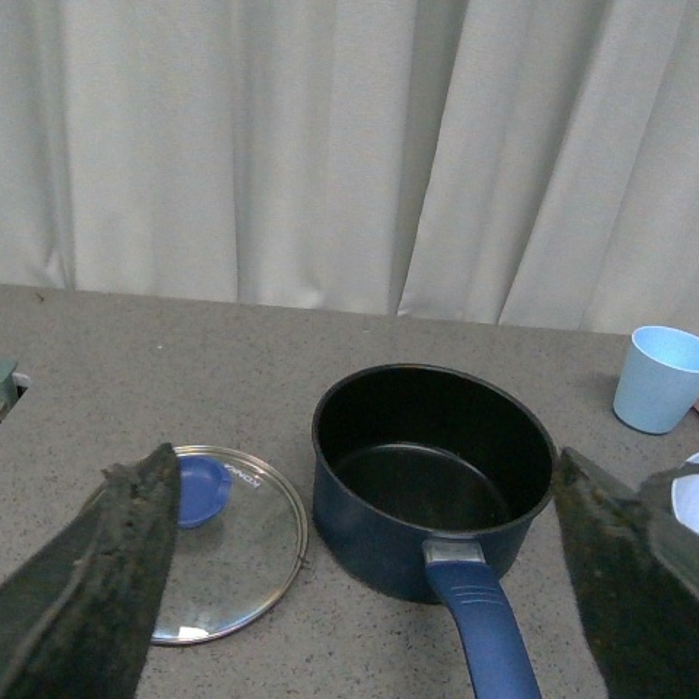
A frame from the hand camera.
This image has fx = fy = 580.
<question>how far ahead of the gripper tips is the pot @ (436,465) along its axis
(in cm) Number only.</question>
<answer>30.1</answer>
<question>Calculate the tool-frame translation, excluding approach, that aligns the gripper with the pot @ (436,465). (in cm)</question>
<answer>right: 9.8 and down: 25.6</answer>
